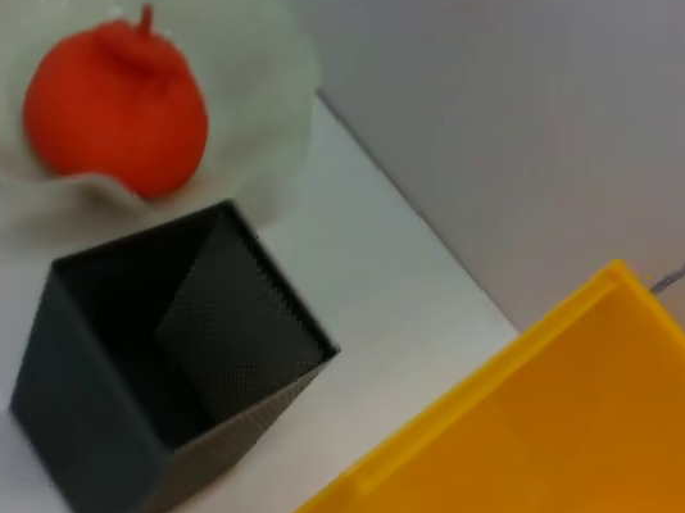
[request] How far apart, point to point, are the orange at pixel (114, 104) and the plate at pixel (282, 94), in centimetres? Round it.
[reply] 12 centimetres
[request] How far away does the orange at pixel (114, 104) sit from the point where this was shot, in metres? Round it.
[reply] 0.37 metres
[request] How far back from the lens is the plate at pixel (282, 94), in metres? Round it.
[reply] 0.46 metres
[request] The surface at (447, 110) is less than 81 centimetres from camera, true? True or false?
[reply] true
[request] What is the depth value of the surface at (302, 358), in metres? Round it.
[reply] 0.28 metres
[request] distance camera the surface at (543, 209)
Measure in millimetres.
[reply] 431 millimetres
